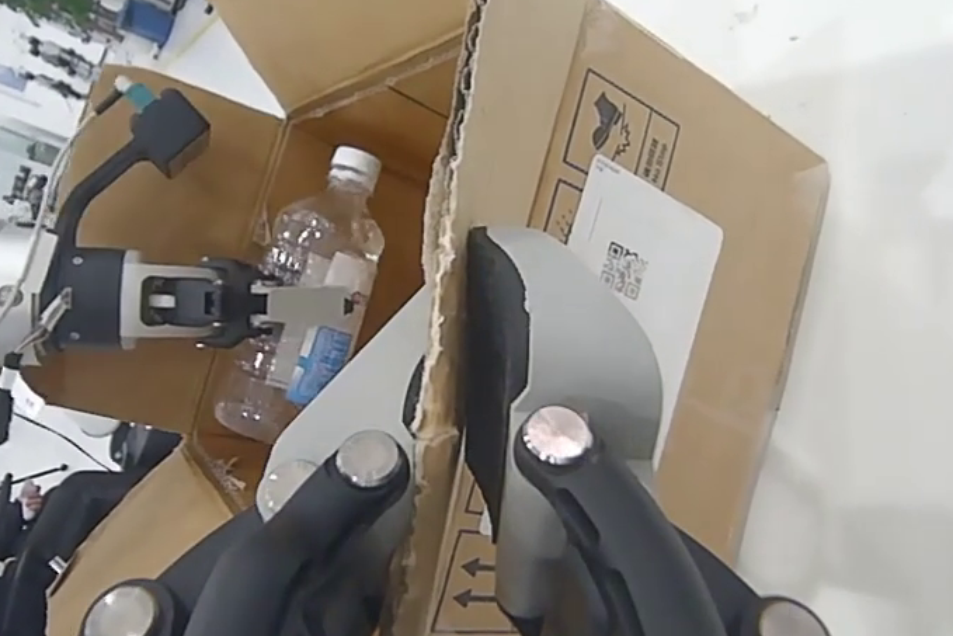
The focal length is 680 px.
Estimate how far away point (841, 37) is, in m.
0.32
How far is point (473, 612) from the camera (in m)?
0.19
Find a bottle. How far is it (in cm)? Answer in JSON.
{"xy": [324, 243], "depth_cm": 39.8}
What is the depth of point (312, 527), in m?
0.08
